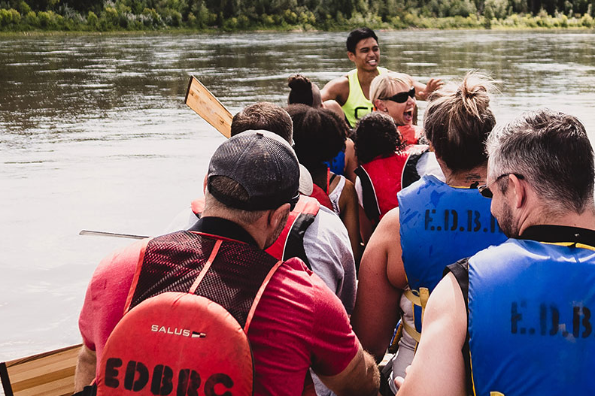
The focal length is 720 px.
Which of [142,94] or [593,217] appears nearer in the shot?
[593,217]

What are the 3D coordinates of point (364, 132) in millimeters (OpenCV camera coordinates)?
(387, -378, 4157)

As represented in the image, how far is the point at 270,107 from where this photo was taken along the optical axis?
3.61 metres

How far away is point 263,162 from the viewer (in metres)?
2.05

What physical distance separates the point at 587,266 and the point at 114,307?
122cm

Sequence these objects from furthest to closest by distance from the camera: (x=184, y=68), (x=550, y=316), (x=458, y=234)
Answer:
(x=184, y=68)
(x=458, y=234)
(x=550, y=316)

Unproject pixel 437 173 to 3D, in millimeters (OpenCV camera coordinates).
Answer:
(703, -121, 3619)

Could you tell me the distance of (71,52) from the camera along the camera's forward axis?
46.2m

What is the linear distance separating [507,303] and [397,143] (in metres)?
2.51

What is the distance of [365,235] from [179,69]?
29279 millimetres

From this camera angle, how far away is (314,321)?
1.94 m

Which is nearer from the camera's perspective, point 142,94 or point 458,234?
point 458,234

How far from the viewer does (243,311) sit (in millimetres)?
1812

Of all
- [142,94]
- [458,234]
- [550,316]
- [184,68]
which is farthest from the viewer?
[184,68]

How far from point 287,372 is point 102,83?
2580cm

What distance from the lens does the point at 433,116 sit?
3.05 m

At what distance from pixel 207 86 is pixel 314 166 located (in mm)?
20880

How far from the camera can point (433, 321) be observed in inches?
74.0

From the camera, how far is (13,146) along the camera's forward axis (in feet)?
44.5

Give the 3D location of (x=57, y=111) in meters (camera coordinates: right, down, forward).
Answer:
(-6.19, -2.23, 18.70)

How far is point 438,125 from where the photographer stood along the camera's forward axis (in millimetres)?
3005

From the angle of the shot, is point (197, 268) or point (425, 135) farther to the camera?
point (425, 135)
